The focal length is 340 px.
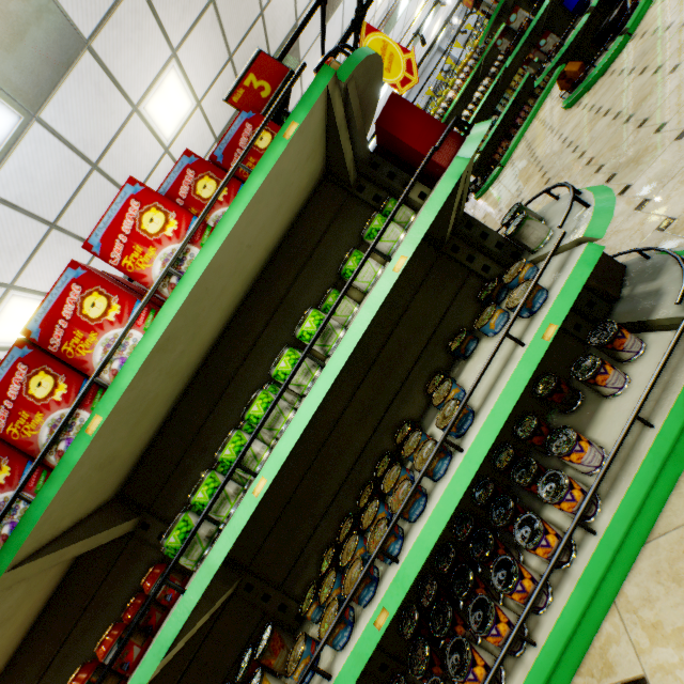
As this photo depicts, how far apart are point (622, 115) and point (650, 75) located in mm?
466

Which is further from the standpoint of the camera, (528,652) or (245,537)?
(245,537)

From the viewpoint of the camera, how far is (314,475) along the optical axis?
5.87 feet

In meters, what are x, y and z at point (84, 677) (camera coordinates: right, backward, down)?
(-0.92, -1.22, 1.20)

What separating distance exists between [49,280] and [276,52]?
18.0ft

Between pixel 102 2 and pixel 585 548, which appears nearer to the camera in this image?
pixel 585 548

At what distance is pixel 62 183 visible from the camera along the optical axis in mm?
3994

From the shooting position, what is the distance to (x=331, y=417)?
1806 mm

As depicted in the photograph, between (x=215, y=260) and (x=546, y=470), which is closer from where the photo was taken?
(x=215, y=260)

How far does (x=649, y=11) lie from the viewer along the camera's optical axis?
4.92m

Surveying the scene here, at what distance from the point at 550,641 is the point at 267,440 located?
1272 mm

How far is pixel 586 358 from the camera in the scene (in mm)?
1610

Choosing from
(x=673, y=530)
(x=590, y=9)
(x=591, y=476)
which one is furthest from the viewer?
(x=590, y=9)

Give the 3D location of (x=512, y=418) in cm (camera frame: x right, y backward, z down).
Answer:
(93, -186, 42)

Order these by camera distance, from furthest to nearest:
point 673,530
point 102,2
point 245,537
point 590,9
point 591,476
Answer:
1. point 590,9
2. point 102,2
3. point 245,537
4. point 591,476
5. point 673,530

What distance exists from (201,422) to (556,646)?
1.72 meters

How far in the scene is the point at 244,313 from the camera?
1799 millimetres

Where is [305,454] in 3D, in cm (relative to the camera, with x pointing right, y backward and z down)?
(-19, -179, 59)

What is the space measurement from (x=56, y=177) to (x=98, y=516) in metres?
4.15

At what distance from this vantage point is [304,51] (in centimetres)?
707

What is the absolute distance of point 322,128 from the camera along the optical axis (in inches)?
56.4

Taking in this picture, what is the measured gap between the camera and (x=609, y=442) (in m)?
1.45

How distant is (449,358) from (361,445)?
2.17ft
